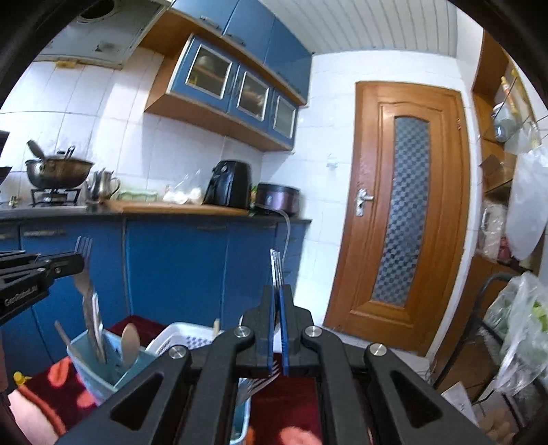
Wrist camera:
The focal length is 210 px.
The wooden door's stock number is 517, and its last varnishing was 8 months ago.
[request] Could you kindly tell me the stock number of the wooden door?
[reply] The wooden door's stock number is 517.
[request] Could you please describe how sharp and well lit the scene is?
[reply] The scene is brightly lit and mostly in clear focus.
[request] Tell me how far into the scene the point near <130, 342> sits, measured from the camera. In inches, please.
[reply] Looks like 5.6 inches.
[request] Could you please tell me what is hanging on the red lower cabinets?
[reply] The lower cabinets are blue, not red.
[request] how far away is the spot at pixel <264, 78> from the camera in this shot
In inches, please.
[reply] 44.3 inches or so.
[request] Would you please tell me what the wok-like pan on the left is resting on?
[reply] A stove burner on the counter.
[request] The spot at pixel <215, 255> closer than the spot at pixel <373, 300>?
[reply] yes
